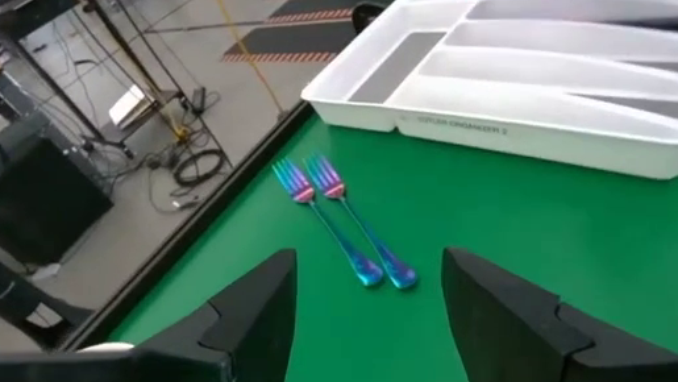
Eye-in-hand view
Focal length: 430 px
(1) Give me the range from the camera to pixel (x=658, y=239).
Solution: about 30.3 cm
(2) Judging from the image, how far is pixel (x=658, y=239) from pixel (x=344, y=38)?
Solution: about 290.6 cm
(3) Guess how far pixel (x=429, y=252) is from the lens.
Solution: about 36.3 cm
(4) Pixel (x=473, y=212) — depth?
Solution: about 37.8 cm
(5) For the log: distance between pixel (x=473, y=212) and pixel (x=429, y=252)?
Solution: about 5.5 cm
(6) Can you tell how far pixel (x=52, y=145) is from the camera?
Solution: about 237.9 cm
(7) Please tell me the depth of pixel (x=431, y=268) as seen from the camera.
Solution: about 35.1 cm
